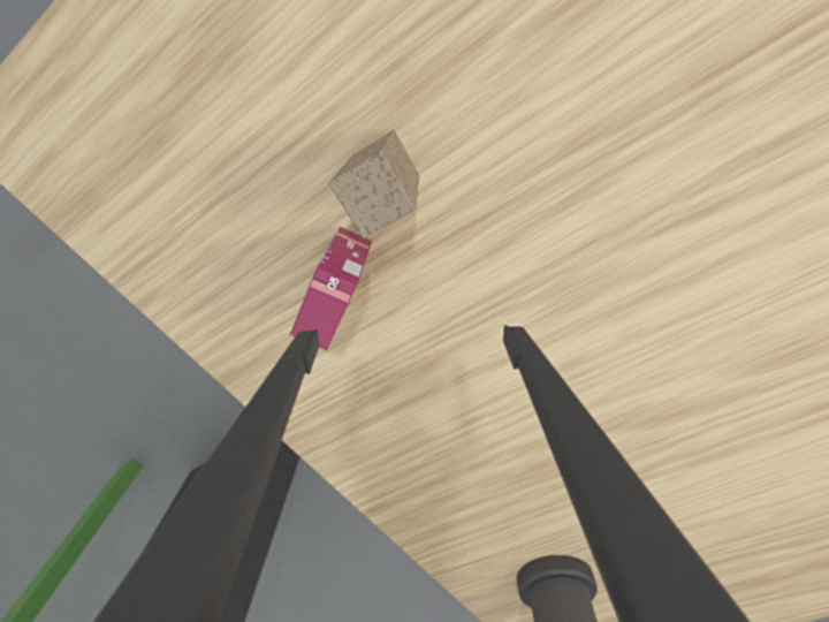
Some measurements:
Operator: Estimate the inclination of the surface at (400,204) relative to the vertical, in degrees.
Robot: 90
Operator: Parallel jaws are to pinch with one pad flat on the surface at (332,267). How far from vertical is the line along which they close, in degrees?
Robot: 89
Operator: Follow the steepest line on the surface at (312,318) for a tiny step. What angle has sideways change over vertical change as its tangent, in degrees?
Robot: 90
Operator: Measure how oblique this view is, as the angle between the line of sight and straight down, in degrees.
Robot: 29
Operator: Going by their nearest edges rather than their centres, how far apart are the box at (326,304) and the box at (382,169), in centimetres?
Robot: 3.1
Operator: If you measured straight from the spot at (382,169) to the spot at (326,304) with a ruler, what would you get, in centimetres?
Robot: 8.9
